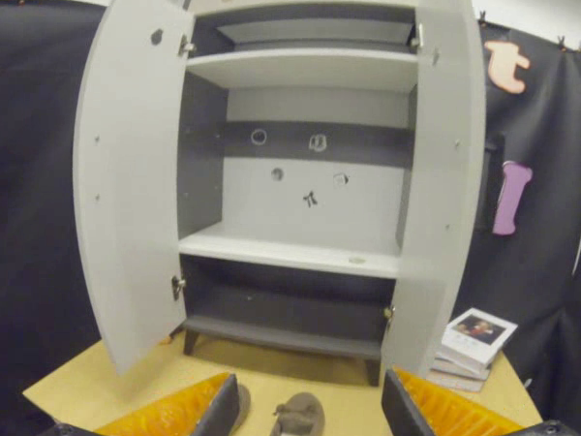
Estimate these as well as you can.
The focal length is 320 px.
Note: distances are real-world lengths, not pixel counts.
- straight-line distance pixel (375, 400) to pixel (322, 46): 101.8 cm
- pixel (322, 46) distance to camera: 73.7 cm
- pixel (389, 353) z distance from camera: 47.4 cm
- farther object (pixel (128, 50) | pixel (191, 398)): pixel (128, 50)
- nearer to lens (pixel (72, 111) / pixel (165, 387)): pixel (165, 387)
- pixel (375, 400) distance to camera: 54.2 cm
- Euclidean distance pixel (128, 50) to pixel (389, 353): 73.5 cm
